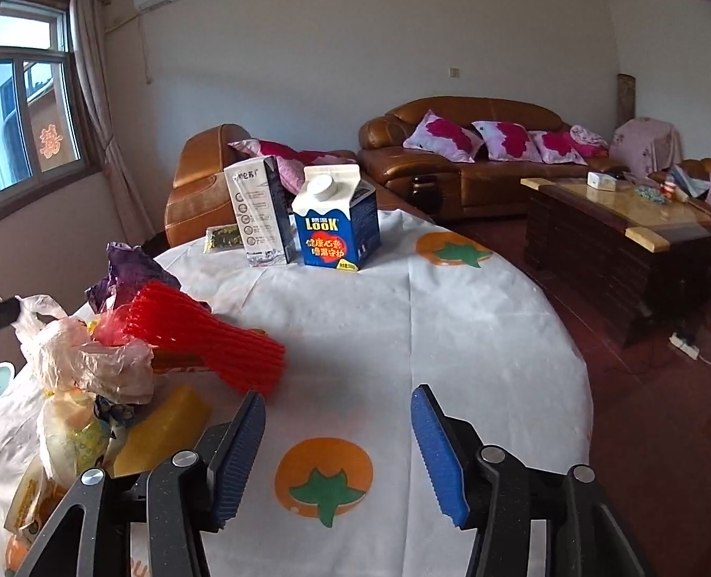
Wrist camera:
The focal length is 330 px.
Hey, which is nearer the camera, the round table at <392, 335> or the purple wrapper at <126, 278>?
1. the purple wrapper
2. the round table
1
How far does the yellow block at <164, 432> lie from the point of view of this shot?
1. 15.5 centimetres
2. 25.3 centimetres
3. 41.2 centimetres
1
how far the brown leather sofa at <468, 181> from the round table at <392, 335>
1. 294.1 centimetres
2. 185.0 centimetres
2
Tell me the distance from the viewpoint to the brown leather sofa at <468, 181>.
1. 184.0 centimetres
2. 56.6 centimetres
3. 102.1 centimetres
1
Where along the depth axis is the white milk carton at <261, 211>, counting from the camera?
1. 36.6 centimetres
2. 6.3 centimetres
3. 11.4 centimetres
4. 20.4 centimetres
1
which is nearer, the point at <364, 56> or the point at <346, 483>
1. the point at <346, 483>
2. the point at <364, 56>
1
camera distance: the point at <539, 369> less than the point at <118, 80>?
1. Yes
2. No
1
